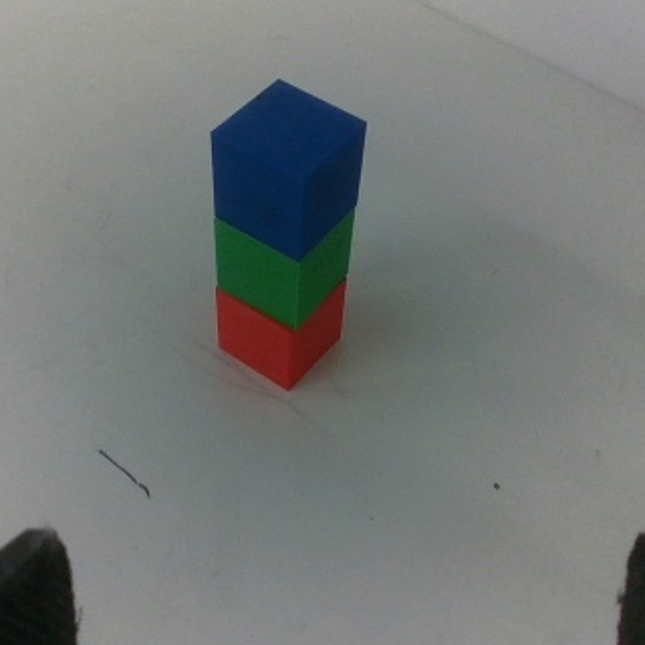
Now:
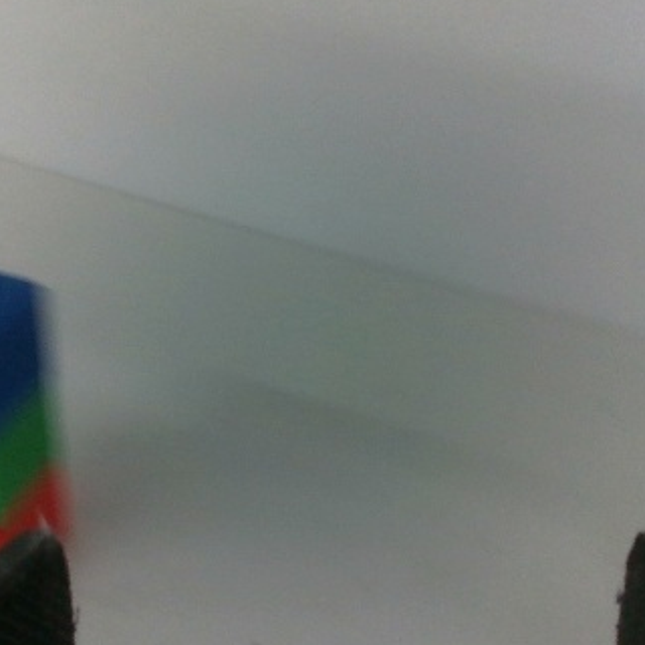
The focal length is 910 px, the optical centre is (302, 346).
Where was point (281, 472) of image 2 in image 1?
[538, 326]
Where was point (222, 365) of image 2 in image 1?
[502, 210]
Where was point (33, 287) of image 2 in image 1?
[363, 128]
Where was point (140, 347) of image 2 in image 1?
[427, 178]
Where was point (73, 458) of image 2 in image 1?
[353, 273]
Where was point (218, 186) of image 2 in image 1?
[532, 16]
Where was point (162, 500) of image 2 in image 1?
[425, 329]
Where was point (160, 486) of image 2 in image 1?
[425, 316]
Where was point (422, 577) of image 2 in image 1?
out of view
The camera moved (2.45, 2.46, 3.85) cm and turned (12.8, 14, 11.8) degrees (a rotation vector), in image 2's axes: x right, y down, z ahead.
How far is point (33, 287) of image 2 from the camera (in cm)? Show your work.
Match in image 1: (363, 128)
Lens distortion: small
Without the rotation = (363, 128) rotated by (-12.8, -14, -11.8) degrees = (116, 348)
Parallax in x = 116 - 33 = 83 px
Pixels from centre = 116 - 302 = -186 px
Depth = (focal length * move right - pixels from centre * move ahead) / parallax = (910 * 2.45 - (-186) * 3.85) / 83 = (2229.5 - (-716.1)) / 83 = 2945.6 / 83 = 35.5 cm
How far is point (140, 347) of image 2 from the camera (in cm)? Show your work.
Match in image 1: (427, 178)
Lens distortion: small
Without the rotation = (427, 178) rotated by (-12.8, -14, -11.8) degrees = (188, 384)
Parallax in x = 188 - 140 = 48 px
Pixels from centre = 188 - 302 = -114 px
Depth = (focal length * move right - pixels from centre * move ahead) / parallax = (910 * 2.45 - (-114) * 3.85) / 48 = (2229.5 - (-438.9)) / 48 = 2668.4 / 48 = 55.6 cm
